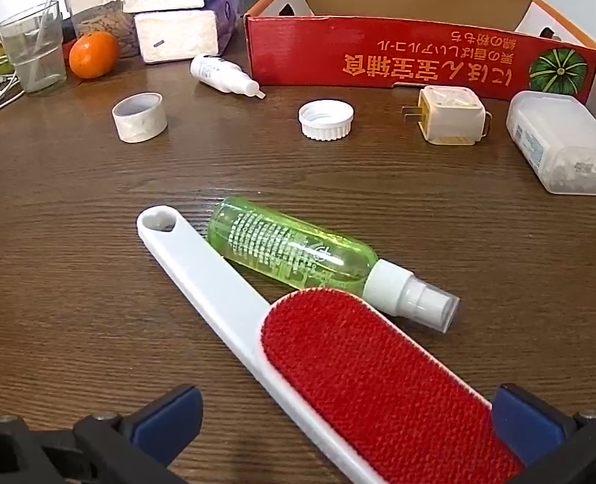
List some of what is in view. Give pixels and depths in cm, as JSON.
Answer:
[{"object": "green spray bottle", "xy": [290, 250], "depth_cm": 21.7}, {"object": "lint brush", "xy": [351, 375], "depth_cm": 16.3}]

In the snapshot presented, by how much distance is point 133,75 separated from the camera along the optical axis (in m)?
0.49

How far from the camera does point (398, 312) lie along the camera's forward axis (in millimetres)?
198

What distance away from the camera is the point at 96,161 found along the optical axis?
1.150 feet

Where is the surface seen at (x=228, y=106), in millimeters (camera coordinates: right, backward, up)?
(-64, -398, 123)

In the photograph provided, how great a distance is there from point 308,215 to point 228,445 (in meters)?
0.15

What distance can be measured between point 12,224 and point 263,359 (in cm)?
25.1

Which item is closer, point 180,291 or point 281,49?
point 180,291

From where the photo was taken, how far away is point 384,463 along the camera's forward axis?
136mm

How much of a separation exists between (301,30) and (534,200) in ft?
0.80

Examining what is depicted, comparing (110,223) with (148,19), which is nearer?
(110,223)

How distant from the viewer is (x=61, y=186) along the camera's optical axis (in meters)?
0.33

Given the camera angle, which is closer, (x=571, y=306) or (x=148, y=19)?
(x=571, y=306)

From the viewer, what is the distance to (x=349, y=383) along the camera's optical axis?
16.1 centimetres

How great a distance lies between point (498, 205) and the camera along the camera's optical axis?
27.5 cm

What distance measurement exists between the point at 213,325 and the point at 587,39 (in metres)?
0.43

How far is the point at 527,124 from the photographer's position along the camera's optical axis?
0.962ft

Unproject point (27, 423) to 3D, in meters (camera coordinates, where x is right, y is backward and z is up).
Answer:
(-0.136, -0.183, -0.085)
